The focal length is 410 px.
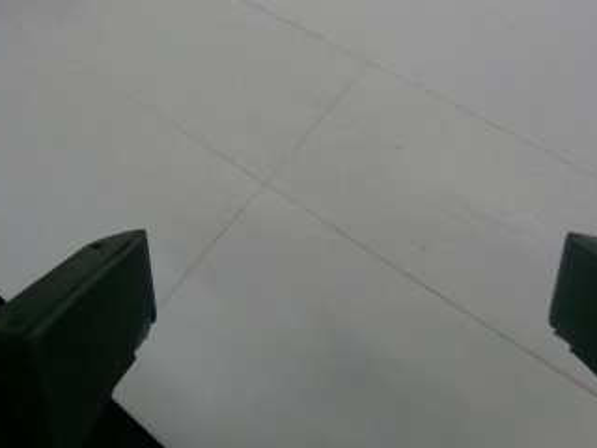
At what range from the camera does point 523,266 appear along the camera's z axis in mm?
172

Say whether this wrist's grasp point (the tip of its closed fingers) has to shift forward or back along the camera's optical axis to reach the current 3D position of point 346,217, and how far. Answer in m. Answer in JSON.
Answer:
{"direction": "forward", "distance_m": 0.074}

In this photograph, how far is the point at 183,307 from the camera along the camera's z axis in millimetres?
174

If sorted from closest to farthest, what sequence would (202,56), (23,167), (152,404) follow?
(152,404) → (23,167) → (202,56)

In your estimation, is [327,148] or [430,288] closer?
[430,288]

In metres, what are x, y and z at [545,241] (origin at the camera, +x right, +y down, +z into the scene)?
(0.110, 0.008, 0.176)

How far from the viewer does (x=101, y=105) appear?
219mm

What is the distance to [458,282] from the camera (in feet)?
0.561

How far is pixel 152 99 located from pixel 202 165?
0.170 feet

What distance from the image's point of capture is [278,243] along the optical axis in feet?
0.599

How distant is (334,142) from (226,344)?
107mm

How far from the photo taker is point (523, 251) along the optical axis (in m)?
0.175

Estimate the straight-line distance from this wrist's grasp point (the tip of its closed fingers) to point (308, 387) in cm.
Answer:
7.4

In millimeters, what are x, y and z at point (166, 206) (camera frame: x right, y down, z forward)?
(-62, -8, 193)

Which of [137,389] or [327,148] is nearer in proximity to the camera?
[137,389]

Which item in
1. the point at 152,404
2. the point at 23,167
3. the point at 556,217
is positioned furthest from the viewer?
the point at 23,167

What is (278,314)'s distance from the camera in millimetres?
170

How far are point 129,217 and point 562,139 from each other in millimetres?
214

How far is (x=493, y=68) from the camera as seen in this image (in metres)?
0.216

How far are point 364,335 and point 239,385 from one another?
5.4cm

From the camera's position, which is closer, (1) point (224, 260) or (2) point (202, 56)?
(1) point (224, 260)

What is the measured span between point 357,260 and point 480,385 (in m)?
0.069

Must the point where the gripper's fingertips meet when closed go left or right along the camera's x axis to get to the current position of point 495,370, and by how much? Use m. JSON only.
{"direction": "right", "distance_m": 0.065}

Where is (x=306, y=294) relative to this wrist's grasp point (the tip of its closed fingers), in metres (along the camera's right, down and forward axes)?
(-0.009, 0.023, 0.061)

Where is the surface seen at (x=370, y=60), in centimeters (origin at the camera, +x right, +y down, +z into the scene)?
(4.0, -9.0, 22.2)

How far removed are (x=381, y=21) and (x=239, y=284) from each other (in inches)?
6.77

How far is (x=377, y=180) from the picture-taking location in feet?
0.632
